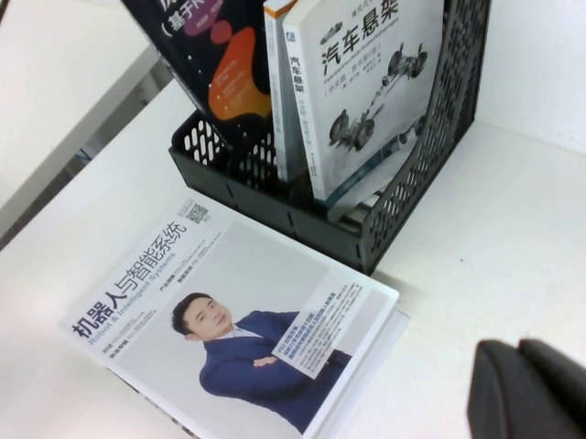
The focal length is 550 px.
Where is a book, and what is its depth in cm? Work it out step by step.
Pixel: (222, 319)
Edges: (173, 418), (289, 238)
Apparent span = √((289 - 173)² + (418 - 238)²) = 214 px
True span ≈ 21.2 cm
Distance = focal length × true span / apparent span = 550 × 21.2 / 214 = 54.5 cm
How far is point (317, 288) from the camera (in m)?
0.558
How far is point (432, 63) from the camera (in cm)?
57.8
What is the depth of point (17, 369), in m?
0.584
